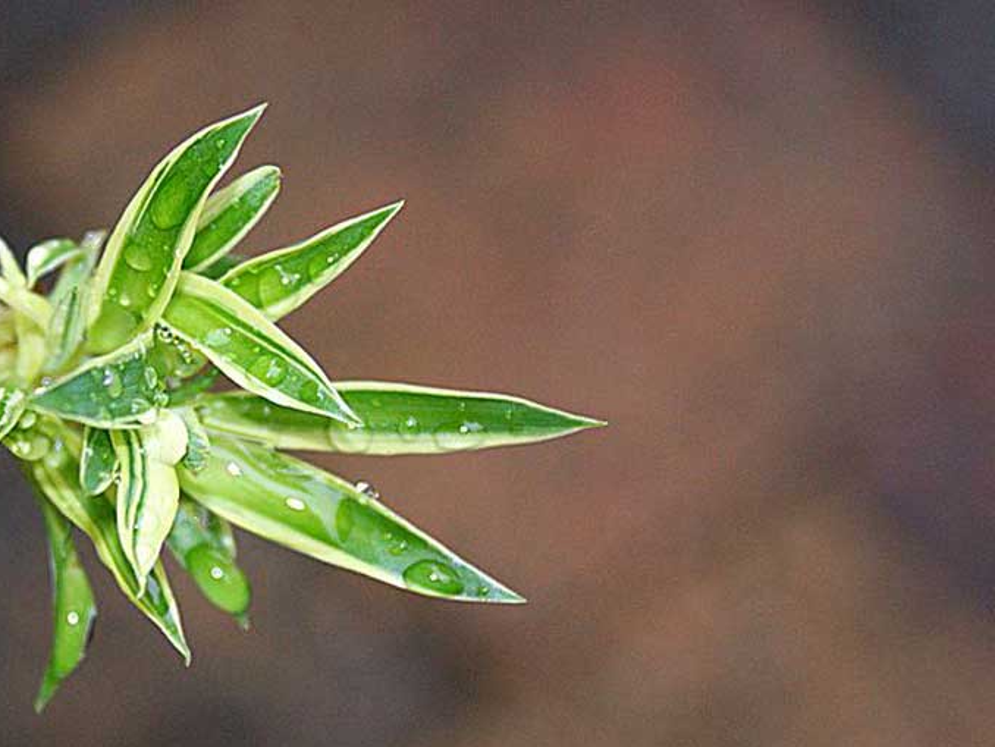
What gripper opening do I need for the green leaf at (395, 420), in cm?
around 0.8cm
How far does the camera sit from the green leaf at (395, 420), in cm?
around 24.3cm
